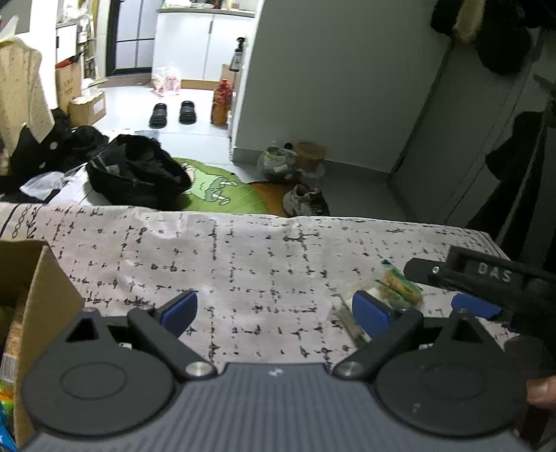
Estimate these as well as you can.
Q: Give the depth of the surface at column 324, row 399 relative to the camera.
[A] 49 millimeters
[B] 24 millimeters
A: A
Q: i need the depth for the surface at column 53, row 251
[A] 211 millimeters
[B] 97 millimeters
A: A
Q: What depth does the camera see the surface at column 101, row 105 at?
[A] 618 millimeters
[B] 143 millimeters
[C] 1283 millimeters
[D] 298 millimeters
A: C
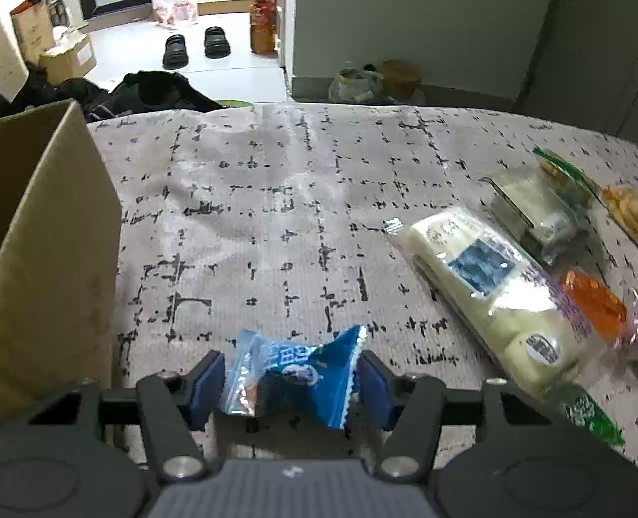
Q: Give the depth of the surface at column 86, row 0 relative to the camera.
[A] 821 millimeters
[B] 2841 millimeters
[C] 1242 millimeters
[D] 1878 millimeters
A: D
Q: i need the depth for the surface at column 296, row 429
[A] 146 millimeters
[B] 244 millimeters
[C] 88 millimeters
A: A
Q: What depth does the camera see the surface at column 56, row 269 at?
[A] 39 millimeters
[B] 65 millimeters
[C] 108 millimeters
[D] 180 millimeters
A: C
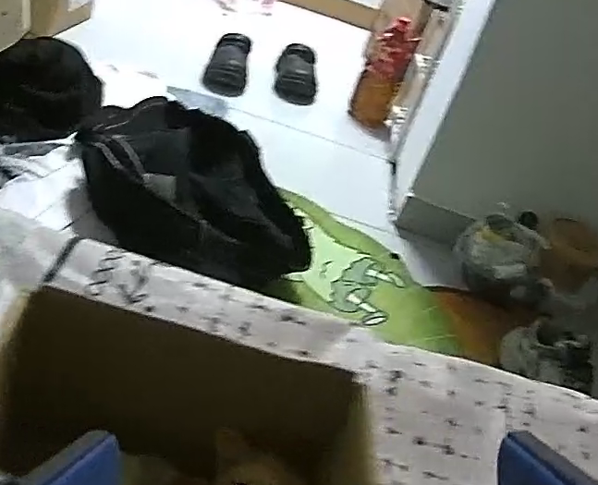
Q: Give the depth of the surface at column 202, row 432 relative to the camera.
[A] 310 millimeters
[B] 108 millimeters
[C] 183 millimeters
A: A
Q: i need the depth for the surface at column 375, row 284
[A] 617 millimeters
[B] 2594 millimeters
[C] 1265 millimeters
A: C
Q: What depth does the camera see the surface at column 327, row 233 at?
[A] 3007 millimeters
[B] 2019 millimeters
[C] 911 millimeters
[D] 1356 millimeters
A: D
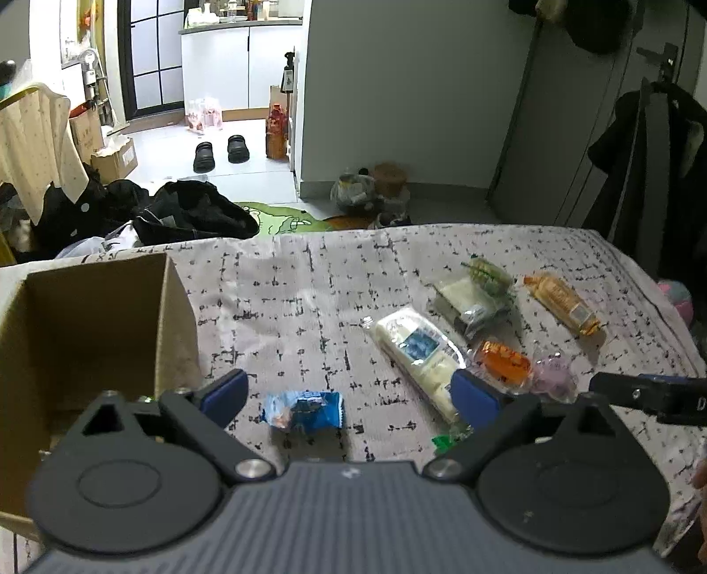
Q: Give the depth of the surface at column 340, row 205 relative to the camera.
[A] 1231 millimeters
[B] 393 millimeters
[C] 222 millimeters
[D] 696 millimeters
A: A
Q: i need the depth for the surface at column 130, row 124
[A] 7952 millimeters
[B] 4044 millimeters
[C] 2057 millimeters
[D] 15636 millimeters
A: C
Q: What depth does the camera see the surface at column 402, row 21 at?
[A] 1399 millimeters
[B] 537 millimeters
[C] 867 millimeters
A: C
